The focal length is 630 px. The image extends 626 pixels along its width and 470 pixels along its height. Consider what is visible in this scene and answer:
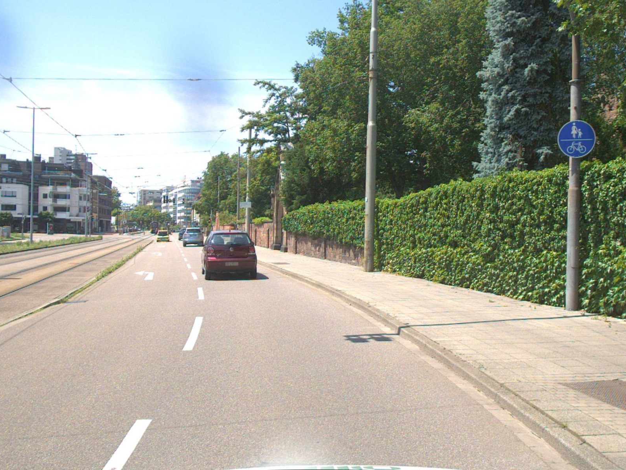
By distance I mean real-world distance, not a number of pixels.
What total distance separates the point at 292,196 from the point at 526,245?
25.2 m

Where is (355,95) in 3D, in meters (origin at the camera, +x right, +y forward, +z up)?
(2.15, 32.32, 6.81)

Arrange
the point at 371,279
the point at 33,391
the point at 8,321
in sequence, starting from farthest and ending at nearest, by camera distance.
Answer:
the point at 371,279 > the point at 8,321 > the point at 33,391

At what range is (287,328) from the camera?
983 cm

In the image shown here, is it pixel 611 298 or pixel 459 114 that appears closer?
pixel 611 298

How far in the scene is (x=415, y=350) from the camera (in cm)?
805

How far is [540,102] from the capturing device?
15450 millimetres

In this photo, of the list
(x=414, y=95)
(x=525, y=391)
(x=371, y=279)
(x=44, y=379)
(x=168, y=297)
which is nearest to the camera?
(x=525, y=391)

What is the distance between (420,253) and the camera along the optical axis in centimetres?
1768

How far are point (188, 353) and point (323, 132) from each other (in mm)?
25461

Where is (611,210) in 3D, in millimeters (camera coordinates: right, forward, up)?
(4736, 9980, 377)

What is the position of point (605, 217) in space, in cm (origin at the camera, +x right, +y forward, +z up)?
(471, 1013, 27)

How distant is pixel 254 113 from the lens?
42485 millimetres

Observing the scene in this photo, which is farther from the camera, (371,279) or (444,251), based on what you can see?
(371,279)

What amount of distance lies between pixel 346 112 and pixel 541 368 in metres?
27.0

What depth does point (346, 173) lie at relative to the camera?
31.7m

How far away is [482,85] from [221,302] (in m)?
8.96

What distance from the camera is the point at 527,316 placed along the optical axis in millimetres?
10083

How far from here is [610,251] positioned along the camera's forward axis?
10.0 m

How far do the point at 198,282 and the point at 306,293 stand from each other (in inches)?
200

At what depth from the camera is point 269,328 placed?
9799 mm

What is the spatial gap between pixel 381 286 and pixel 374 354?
8058 mm

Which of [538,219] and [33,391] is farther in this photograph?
[538,219]
